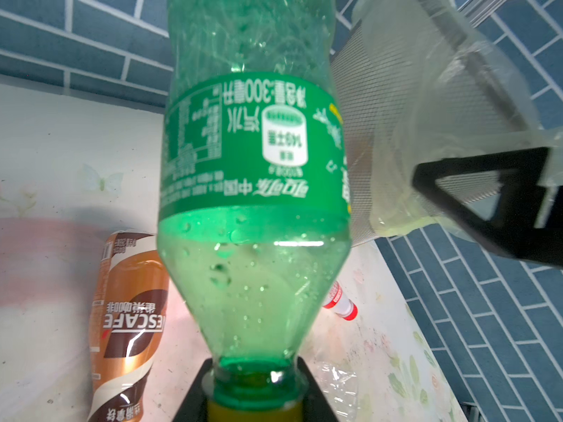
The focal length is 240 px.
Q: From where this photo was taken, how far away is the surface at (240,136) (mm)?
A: approx. 64 millimetres
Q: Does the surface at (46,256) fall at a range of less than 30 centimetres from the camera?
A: yes
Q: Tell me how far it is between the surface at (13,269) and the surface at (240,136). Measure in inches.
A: approx. 9.7 inches
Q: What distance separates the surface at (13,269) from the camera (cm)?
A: approx. 16.9 centimetres
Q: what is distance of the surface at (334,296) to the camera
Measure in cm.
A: approx. 36.6 centimetres
